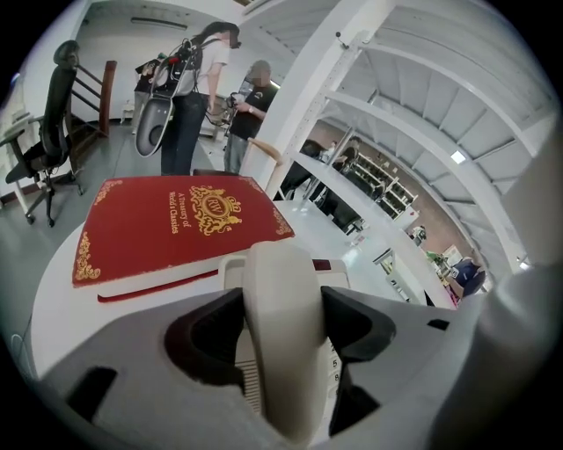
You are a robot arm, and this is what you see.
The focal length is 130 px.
distance from the surface at (238, 254) to the cream telephone handset at (281, 334) (centimetres): 10.0
the surface at (238, 254) range from camera (centimetres): 14.4
3D distance between the surface at (344, 215) and the surface at (260, 176) (centimetres): 100.6
depth order the surface at (383, 275) vs the cream telephone handset at (281, 334) - farther: surface at (383, 275)
